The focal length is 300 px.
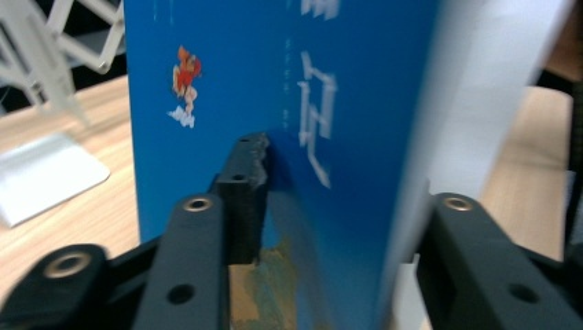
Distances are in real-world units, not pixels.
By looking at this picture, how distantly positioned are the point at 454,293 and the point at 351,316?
0.098 feet

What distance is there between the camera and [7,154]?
1.051 ft

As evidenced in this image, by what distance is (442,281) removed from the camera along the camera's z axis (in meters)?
0.068

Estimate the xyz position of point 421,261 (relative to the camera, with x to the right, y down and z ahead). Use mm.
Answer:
(33, 25, 76)

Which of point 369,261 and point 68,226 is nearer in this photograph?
point 369,261

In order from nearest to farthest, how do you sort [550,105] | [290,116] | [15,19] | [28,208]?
[290,116] < [28,208] < [15,19] < [550,105]

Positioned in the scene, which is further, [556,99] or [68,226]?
[556,99]

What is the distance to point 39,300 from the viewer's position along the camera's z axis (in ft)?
0.160

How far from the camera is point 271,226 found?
10.2cm

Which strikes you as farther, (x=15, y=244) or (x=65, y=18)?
(x=65, y=18)

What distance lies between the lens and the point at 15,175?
0.292m

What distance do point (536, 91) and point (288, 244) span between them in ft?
1.682

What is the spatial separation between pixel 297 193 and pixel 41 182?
309 mm

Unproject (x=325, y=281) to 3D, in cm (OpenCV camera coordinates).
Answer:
(1.0, 3.4, 8.7)

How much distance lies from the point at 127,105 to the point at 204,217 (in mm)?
415

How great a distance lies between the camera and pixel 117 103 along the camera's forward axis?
16.51 inches

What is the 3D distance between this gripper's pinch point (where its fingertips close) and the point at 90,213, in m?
0.235

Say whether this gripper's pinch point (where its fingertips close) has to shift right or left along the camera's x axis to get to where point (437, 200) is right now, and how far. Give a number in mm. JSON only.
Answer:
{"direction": "right", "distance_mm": 27}

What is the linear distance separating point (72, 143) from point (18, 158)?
4.9 cm

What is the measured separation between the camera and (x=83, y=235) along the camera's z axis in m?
0.235

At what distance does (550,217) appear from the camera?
24.5 cm

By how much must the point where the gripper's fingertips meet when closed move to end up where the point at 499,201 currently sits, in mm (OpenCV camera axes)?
(173, 30, 149)

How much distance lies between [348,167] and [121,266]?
0.183 ft

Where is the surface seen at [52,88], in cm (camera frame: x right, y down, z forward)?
(-26.2, -8.4, 32.4)

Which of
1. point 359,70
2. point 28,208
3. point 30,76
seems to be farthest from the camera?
point 30,76

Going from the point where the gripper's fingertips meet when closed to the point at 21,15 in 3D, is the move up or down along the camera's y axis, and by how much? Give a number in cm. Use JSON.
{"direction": "up", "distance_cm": 14.2}

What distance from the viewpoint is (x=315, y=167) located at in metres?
0.082
